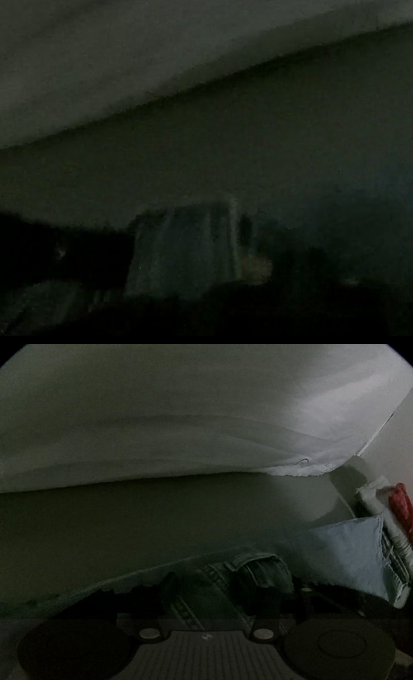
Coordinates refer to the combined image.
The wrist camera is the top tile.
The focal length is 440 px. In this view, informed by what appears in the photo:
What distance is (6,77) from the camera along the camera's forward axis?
0.304 m

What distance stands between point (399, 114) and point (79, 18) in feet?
0.657

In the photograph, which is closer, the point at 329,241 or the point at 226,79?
the point at 329,241

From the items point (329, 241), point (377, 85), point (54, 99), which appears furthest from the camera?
point (54, 99)

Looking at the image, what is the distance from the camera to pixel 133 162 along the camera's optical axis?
28.4 centimetres

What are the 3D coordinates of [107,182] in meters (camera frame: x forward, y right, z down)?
(0.284, -0.066, 0.009)

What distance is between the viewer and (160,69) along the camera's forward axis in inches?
10.93

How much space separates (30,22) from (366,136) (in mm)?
225

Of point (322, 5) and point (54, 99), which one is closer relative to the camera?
point (322, 5)

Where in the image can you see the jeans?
(190, 241)

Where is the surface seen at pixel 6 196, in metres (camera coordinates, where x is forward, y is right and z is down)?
(0.344, -0.171, 0.024)

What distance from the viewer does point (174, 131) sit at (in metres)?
0.285

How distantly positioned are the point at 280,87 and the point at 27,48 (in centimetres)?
17.8

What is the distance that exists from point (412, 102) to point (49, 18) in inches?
8.96

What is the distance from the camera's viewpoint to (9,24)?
27.1 centimetres

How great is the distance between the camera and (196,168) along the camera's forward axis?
9.85 inches

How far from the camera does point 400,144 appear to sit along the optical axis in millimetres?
193

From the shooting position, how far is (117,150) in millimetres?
303
